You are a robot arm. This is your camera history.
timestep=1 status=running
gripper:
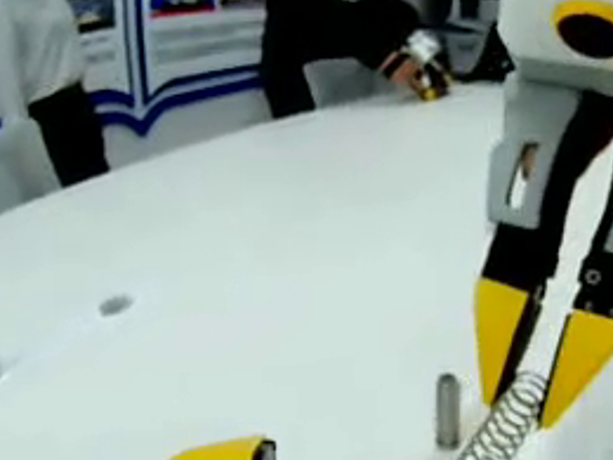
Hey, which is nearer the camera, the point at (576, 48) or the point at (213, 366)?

Closer: the point at (576, 48)

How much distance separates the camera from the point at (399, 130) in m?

The depth is 1.138 meters.

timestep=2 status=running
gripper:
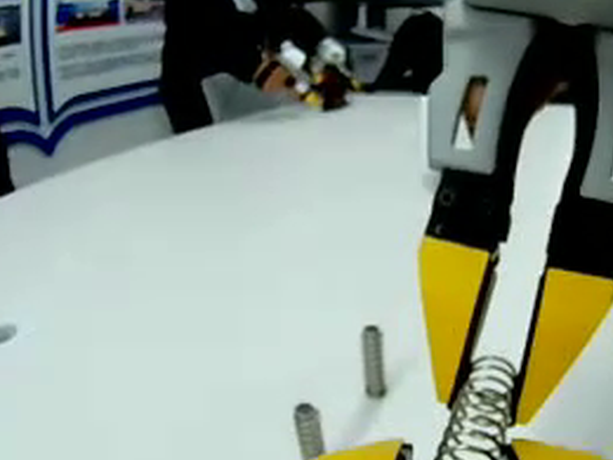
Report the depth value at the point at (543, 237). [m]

The point at (543, 237) sits about 0.571 meters away.

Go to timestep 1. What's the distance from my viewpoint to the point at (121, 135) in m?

That's 2.214 meters.

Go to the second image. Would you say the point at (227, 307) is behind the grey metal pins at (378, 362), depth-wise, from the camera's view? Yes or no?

yes

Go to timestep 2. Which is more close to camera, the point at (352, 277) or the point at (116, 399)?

Going with the point at (116, 399).

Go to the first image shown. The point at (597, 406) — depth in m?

About 0.294 meters from the camera.

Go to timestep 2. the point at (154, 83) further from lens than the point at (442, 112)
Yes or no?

yes

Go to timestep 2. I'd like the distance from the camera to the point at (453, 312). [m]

Around 0.132 meters.

